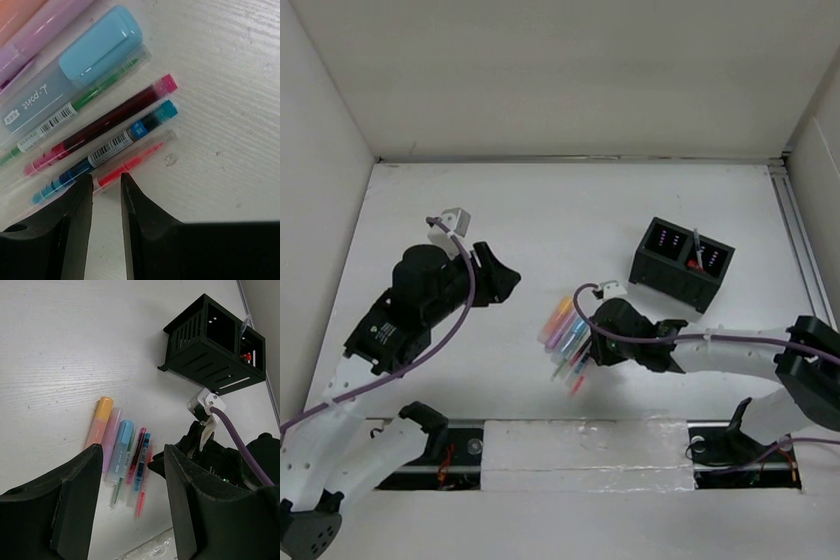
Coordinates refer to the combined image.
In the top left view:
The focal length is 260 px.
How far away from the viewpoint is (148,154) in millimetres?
152

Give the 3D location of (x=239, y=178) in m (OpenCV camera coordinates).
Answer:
(0.054, 0.022, 0.146)

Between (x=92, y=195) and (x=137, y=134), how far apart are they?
53mm

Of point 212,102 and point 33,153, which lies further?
point 33,153

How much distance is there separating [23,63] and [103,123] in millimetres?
56

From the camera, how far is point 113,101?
14.8 cm

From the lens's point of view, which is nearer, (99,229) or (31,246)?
(31,246)

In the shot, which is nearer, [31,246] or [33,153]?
[31,246]

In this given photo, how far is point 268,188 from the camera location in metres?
0.144

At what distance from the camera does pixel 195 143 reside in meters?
0.146

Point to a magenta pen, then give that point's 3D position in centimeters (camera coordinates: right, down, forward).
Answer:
(101, 125), at (-2.2, -0.9, 14.7)

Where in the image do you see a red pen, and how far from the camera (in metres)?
(130,161), 0.152 metres

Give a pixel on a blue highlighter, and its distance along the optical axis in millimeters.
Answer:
[69, 71], 134 millimeters

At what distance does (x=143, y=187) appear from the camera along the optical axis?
0.157 m

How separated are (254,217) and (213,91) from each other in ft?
0.243

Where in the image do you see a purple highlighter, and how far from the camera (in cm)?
(31,49), 13.5 cm

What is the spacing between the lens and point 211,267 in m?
0.030

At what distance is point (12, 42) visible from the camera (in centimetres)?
13.2

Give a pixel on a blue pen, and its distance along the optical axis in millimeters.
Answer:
(108, 147), 150 millimeters

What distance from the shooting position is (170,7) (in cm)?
13.3

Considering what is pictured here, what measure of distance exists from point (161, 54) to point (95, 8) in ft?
0.147

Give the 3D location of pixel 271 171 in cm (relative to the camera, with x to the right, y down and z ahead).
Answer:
(7.0, 1.7, 14.2)

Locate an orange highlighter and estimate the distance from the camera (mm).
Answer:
(4, 17), 136 mm
